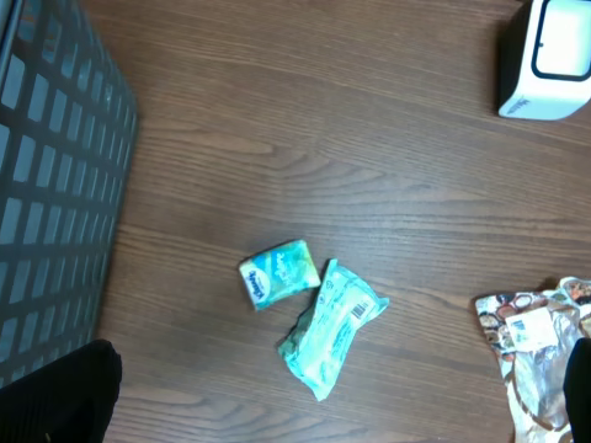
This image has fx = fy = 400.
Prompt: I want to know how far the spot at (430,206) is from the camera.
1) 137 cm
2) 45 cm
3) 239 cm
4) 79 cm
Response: 2

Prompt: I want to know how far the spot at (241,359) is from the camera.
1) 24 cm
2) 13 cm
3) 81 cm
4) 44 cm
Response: 4

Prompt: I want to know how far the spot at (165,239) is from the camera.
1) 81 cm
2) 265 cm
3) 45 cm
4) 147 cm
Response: 3

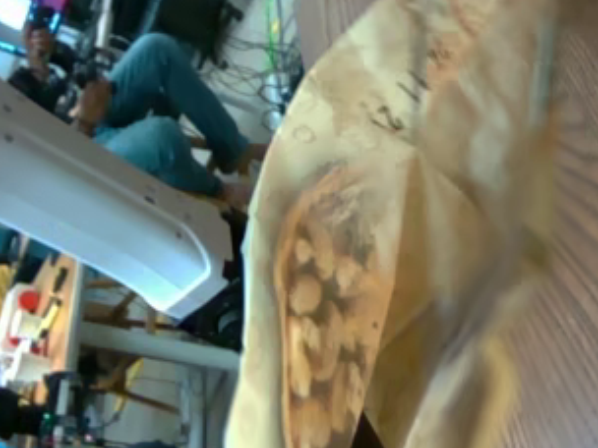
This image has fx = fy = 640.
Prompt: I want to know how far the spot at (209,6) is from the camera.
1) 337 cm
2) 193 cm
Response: 1

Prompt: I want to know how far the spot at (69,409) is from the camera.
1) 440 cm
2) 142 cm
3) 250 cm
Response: 2

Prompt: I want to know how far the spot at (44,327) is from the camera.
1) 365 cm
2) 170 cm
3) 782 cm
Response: 2

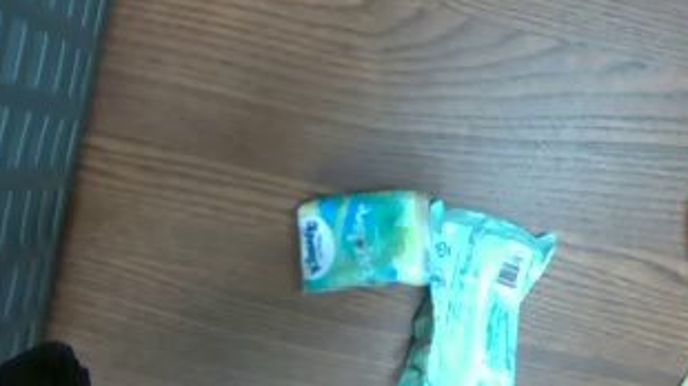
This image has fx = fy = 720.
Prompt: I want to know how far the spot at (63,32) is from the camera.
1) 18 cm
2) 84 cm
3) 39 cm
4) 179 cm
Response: 3

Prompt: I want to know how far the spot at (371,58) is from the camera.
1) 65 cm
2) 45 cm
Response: 2

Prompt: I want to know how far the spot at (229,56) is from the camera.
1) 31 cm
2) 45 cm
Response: 2

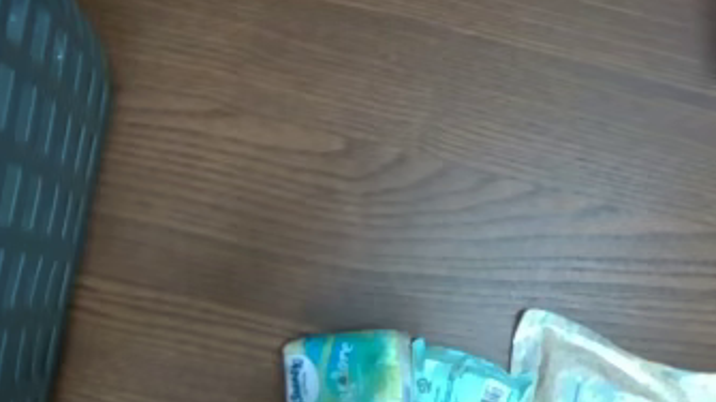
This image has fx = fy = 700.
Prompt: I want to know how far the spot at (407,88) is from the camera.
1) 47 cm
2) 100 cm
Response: 1

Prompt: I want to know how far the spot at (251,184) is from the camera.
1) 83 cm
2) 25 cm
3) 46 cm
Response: 3

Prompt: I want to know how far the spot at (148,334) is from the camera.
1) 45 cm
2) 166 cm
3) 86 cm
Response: 1

